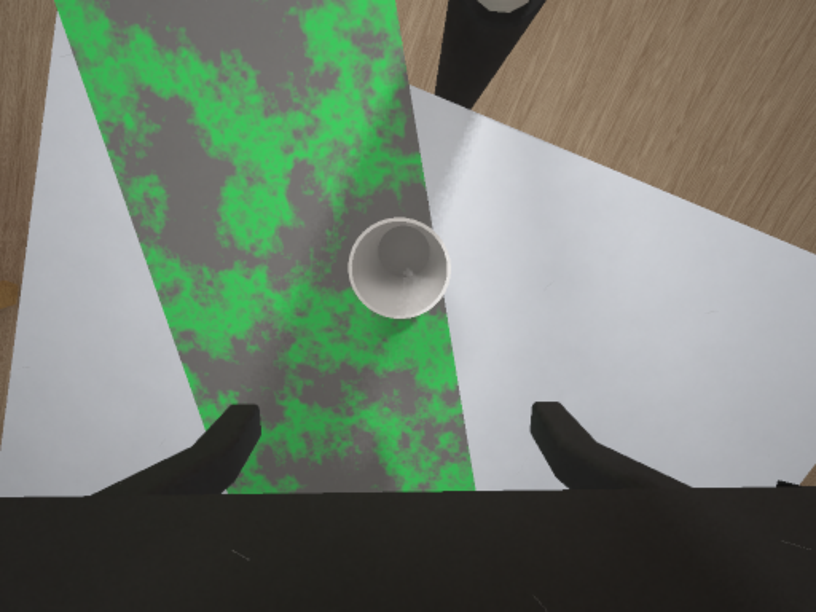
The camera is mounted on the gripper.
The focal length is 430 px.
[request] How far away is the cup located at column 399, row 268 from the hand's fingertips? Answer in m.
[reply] approx. 0.335m
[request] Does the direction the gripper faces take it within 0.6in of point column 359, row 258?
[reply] no
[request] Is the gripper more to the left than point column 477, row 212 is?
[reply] yes
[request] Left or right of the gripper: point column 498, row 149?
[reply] right
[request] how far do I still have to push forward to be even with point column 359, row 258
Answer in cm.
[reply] approx. 26.0cm
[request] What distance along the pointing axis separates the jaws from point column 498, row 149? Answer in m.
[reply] approx. 0.330m
